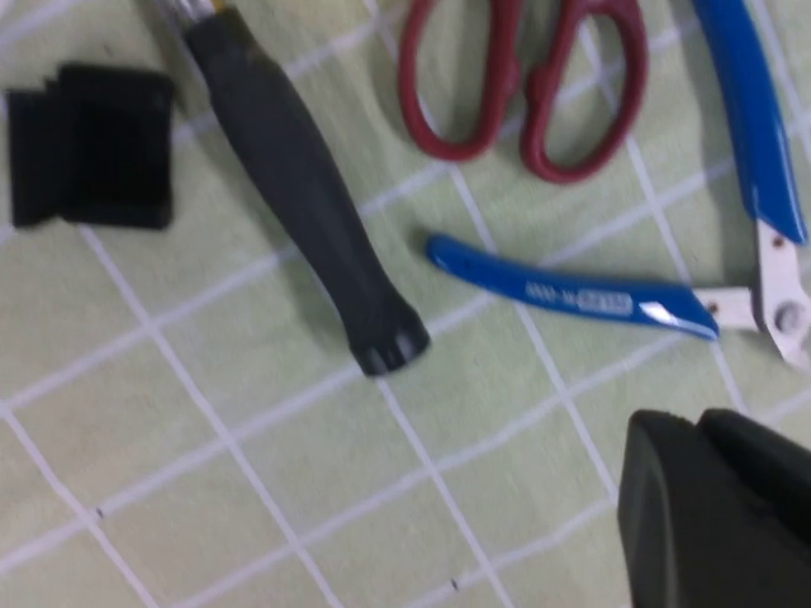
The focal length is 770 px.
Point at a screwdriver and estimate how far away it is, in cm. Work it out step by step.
Location: (298, 191)
Edges: (262, 195), (331, 155)
Size in pixels = sqrt((331 - 262)^2 + (195 - 155)^2) = 80 px
Actual size ≈ 2.1 cm
Distance from the camera = focal length * actual size / size in pixels = 770 * 2.1 / 80 = 20.2 cm
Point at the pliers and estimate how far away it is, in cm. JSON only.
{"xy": [608, 298], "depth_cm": 22.5}
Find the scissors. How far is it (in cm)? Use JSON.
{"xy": [501, 79], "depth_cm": 20.7}
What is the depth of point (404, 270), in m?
0.23
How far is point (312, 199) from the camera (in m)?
0.20
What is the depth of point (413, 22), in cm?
20.2
